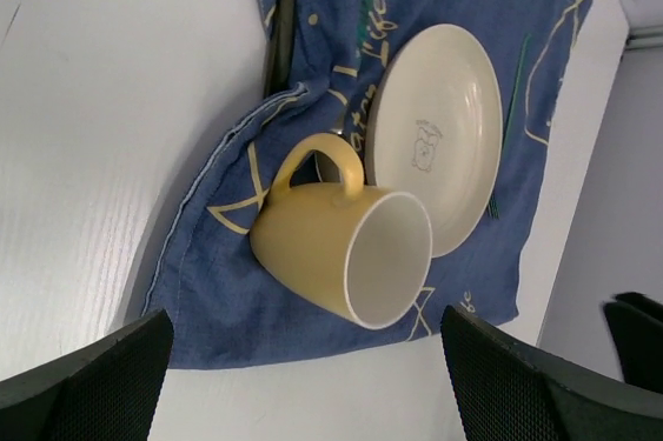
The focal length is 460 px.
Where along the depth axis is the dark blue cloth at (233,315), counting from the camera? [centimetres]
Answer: 30.9
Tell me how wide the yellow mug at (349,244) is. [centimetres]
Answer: 11.3
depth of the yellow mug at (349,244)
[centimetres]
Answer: 23.3
